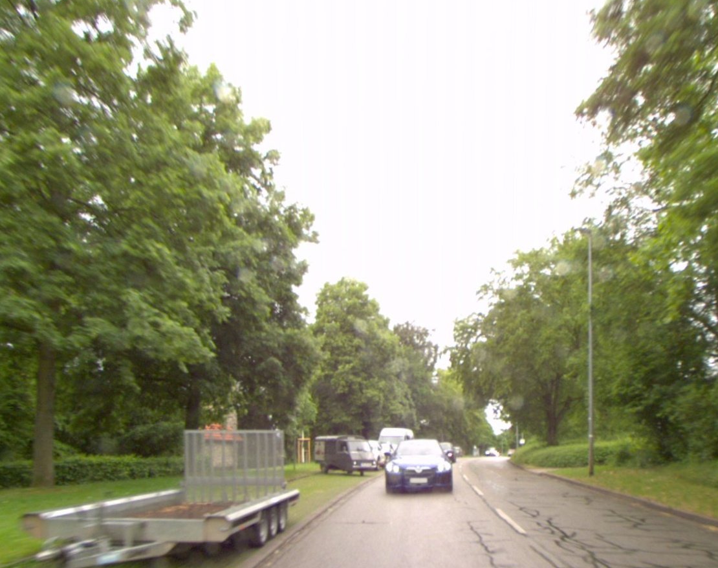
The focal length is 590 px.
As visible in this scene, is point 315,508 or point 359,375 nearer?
point 315,508

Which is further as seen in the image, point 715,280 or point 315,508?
point 715,280

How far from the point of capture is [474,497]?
14091mm

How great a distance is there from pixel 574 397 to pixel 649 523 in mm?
26646

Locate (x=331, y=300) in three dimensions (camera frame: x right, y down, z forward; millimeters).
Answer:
(-2196, 1596, 54283)

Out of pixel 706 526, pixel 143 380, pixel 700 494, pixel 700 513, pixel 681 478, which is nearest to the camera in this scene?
pixel 706 526

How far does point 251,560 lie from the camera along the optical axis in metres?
7.33

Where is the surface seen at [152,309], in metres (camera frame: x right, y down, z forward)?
(-4.52, 0.64, 13.79)

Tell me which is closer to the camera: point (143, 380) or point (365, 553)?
point (365, 553)

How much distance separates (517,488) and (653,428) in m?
5.86

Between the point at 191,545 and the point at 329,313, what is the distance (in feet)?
146

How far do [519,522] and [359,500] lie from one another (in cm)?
525

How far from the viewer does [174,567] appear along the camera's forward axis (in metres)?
6.77

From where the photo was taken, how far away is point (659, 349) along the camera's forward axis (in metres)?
18.0

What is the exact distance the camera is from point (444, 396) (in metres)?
76.1

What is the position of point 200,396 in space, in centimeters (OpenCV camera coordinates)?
(-601, 427, 2285)

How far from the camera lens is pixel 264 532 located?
305 inches

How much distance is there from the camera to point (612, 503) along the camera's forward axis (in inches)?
517

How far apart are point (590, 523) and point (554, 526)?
95 cm

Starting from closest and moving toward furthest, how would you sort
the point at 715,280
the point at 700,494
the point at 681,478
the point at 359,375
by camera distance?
the point at 700,494 → the point at 681,478 → the point at 715,280 → the point at 359,375

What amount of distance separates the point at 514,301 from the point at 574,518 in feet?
90.7

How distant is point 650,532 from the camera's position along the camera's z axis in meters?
9.01

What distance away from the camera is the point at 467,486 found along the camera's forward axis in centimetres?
1728
